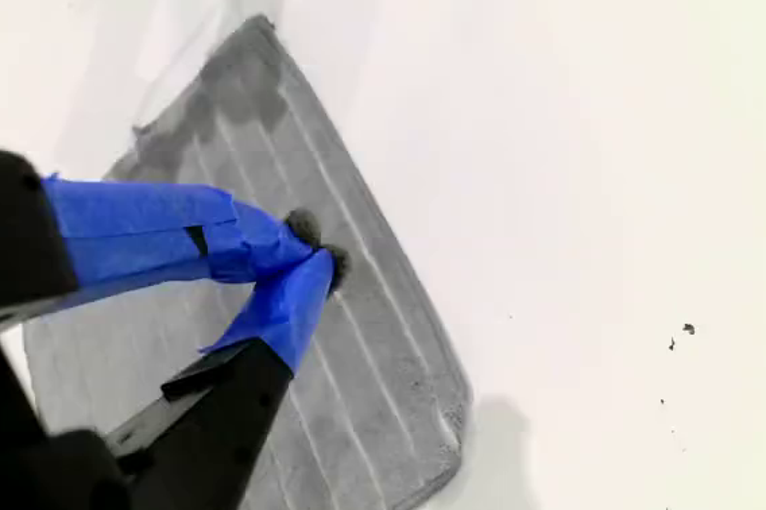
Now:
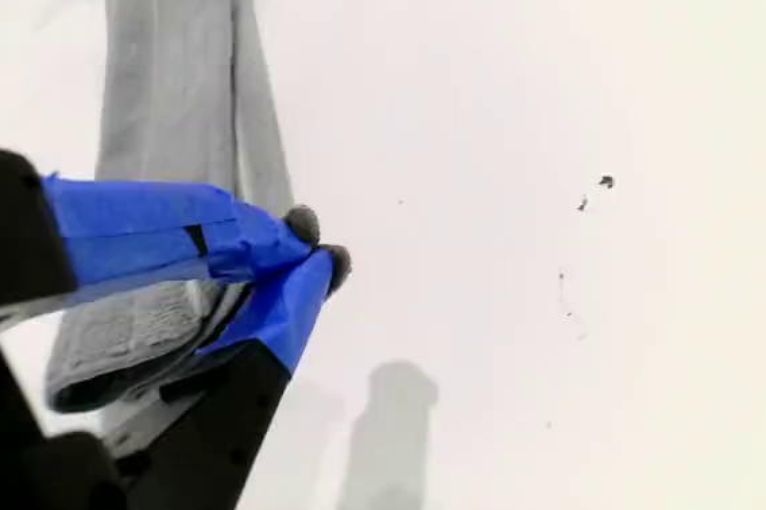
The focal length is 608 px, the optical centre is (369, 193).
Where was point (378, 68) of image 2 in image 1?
[479, 210]
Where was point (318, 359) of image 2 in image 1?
[471, 470]
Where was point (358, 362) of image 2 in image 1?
[505, 476]
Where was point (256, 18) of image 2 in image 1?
[345, 132]
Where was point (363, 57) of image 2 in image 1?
[462, 196]
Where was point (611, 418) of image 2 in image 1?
out of view
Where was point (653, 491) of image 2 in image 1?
out of view
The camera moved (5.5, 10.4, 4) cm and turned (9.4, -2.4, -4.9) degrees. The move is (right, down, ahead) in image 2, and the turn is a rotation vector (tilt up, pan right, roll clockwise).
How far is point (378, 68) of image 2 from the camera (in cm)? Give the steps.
Match in image 1: (479, 210)
Lens distortion: small
With the camera's turn undone = (479, 210) rotated by (-9.4, 2.4, 4.9) degrees = (502, 322)
Disparity in y = 322 − 68 = 254 px
Pixels from centre = 322 − 193 = 129 px
Depth = (focal length × move down − pixels from centre × move ahead) ÷ disparity = (608 × 10.4 − 129 × 4) ÷ 254 = (6323.2 − 516) ÷ 254 = 5807.2 ÷ 254 = 22.9 cm
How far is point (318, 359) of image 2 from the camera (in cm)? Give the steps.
Match in image 1: (471, 470)
Lens distortion: small
With the camera's turn undone = (471, 470) rotated by (-9.4, 2.4, 4.9) degrees = (478, 614)
Disparity in y = 614 − 359 = 255 px
Pixels from centre = 614 − 193 = 421 px
Depth = (focal length × move down − pixels from centre × move ahead) ÷ disparity = (608 × 10.4 − 421 × 4) ÷ 255 = (6323.2 − 1684) ÷ 255 = 4639.2 ÷ 255 = 18.2 cm
